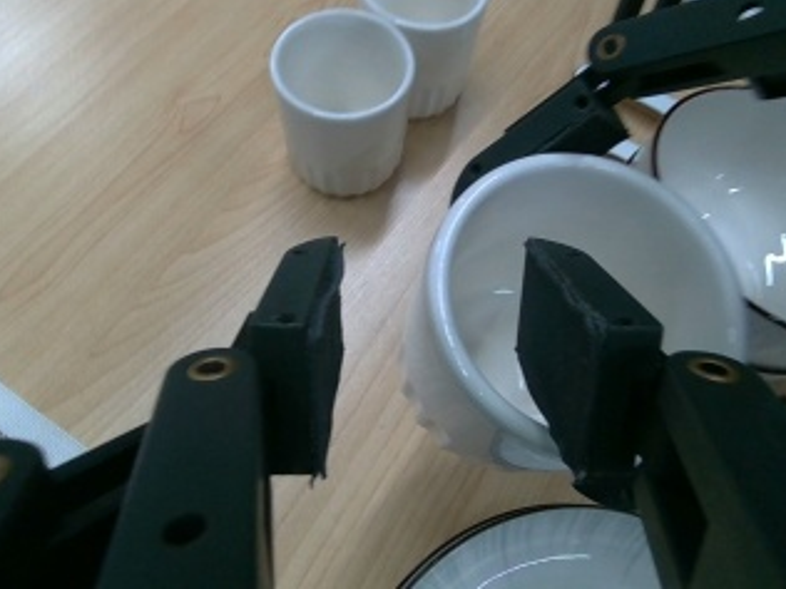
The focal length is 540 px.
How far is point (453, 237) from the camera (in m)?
0.10
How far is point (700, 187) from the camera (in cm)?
24.5
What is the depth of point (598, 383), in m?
0.07
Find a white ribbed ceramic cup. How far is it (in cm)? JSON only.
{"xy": [342, 58], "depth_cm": 26.0}
